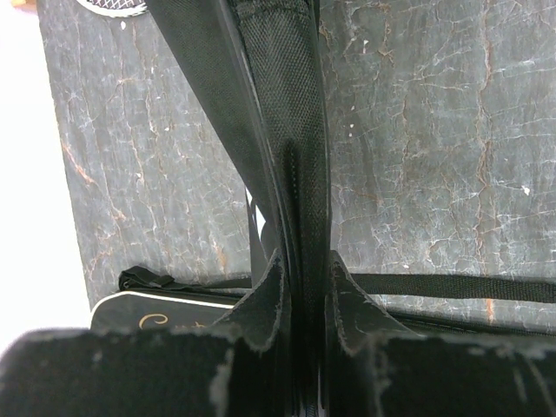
So how far away from us is pixel (38, 124) in this picture? Answer in centimeters.
52.5 centimetres
So how far away from us is pixel (149, 226) in this picture? Answer in centimeters.
47.1 centimetres
So how far away from us is pixel (353, 21) in this picture? Answer in centimeters.
26.7 centimetres
So how far away from us is pixel (138, 219) in this picture? Answer in centimeters.
48.0 centimetres
